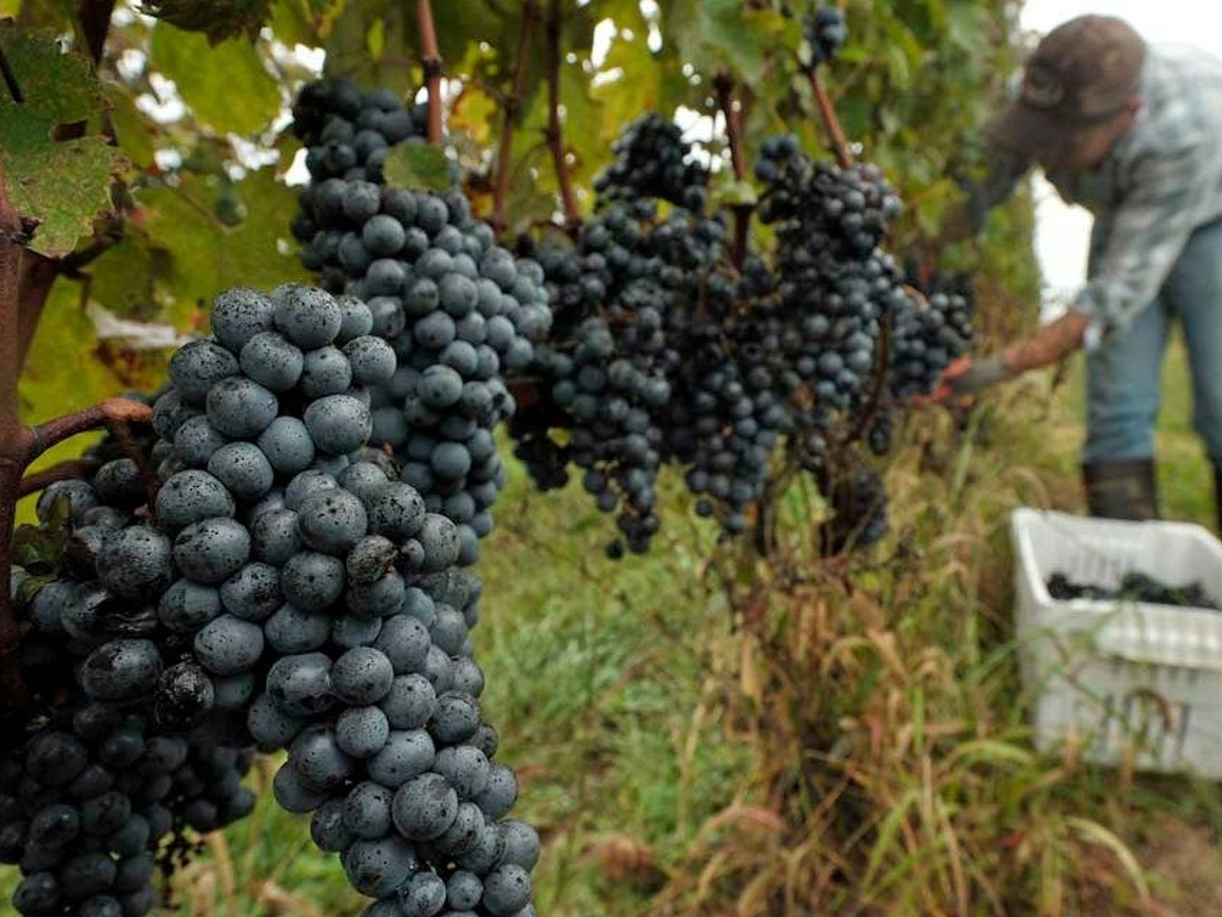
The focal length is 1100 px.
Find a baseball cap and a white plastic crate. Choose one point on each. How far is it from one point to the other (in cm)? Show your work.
Baseball cap: at (1070, 83), depth: about 184.5 cm
White plastic crate: at (1151, 648), depth: about 163.8 cm
Offset across the image: about 91.0 cm
Depth offset = 184.5 - 163.8 = 20.7 cm
Total distance = sqrt(offset across the image^2 + depth offset^2) = sqrt(91.0^2 + 20.7^2) = 93.3 cm
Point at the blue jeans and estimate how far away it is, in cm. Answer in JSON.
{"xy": [1214, 346], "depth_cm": 213.9}
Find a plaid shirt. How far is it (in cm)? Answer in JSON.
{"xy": [1168, 179], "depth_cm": 189.3}
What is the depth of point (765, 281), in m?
1.077
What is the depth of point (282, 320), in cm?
59.5
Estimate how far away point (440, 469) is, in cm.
74.1
